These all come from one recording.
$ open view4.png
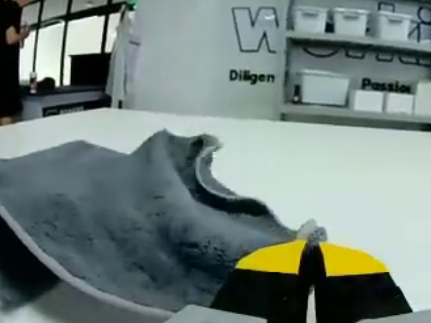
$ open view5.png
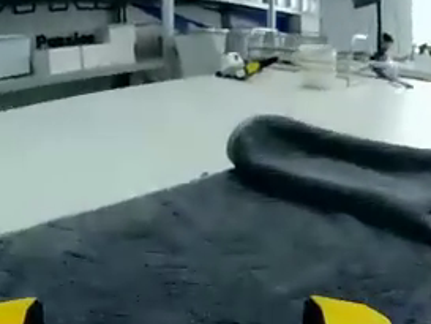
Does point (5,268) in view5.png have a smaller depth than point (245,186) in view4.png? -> Yes
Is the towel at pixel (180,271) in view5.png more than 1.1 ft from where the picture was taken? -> No
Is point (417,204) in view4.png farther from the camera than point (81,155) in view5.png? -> No
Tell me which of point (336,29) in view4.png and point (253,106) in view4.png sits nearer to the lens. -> Point (336,29) in view4.png
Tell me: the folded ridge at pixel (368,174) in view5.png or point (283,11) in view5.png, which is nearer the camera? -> The folded ridge at pixel (368,174) in view5.png
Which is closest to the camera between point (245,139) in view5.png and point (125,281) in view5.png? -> Point (125,281) in view5.png
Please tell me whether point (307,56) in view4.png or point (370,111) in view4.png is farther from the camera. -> Point (307,56) in view4.png
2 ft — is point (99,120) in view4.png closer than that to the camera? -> No
